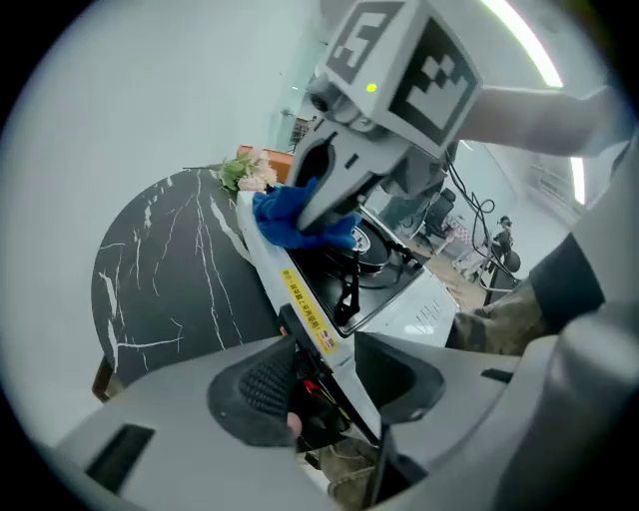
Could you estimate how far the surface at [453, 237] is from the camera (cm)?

approx. 236.3 cm

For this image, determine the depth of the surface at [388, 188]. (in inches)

approx. 5.5 in

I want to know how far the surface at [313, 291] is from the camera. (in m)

approx. 0.132 m

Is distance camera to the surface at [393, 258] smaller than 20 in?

yes

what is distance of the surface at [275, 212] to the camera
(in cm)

approx. 12.9 cm

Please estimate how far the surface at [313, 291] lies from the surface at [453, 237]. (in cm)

approx. 341.2 cm

